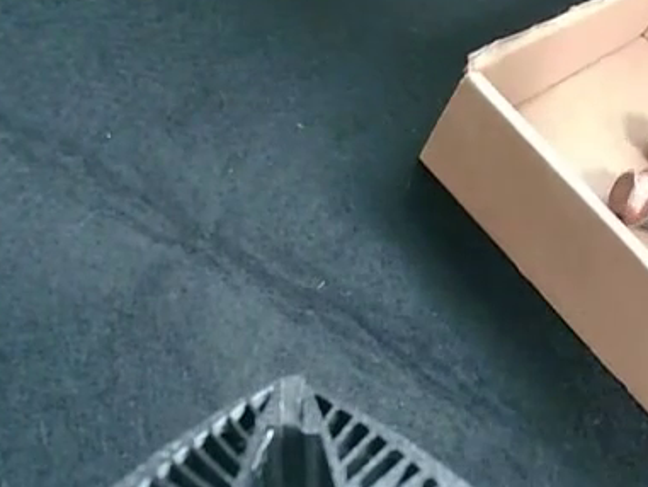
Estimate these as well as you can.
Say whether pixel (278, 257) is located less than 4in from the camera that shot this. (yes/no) no
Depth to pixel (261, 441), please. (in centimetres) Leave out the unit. 10.8
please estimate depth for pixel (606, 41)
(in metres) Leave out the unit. 0.286
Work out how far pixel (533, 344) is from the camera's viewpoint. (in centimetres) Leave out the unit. 21.9
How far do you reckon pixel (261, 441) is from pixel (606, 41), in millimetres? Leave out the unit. 234
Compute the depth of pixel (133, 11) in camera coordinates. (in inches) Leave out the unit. 9.4
